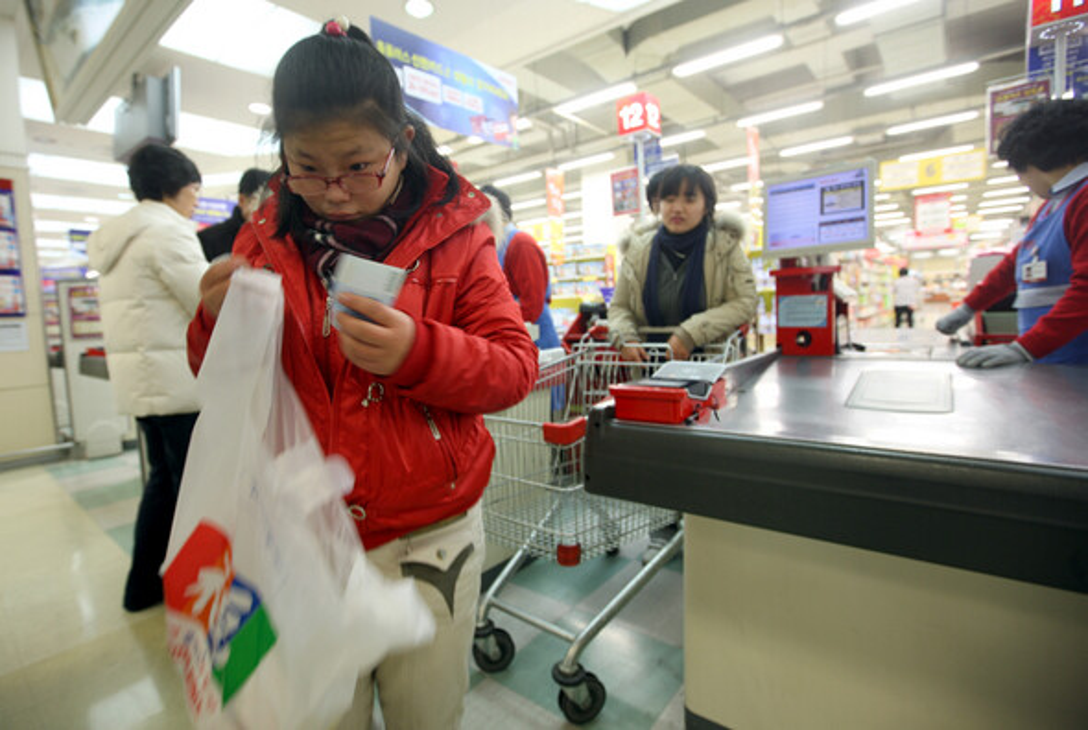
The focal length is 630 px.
the cart's metal basket depth = 146.3 cm
the woman's black scarf @ (690,277) z distance from camera = 194.3 cm
the white receipt @ (366,281) depth (from camera) = 67.1 cm
more distant: the computer monitor @ (819,212) or the spot at pixel (417,281) = the computer monitor @ (819,212)
the spot at pixel (338,419) depth estimate = 78.5 cm
camera depth of the spot at pixel (1013,557) = 71.2 cm
camera range to the spot at pixel (447,605) = 84.5 cm
the white receipt @ (366,281) to the spot at pixel (1013,557) straight line = 78.8 cm
